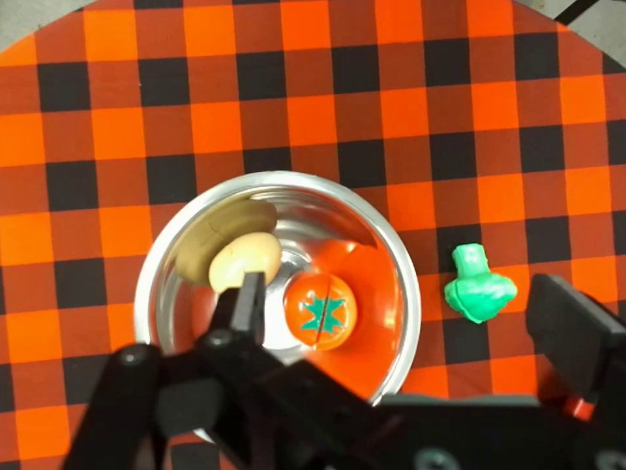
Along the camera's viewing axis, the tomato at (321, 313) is 0.37 meters out.
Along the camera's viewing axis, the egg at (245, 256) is 0.37 meters out.
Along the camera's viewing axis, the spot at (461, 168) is 0.43 meters out.
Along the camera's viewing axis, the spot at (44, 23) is 1.10 meters out.
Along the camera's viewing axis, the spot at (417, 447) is 0.08 meters out.
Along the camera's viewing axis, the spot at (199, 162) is 0.41 meters out.
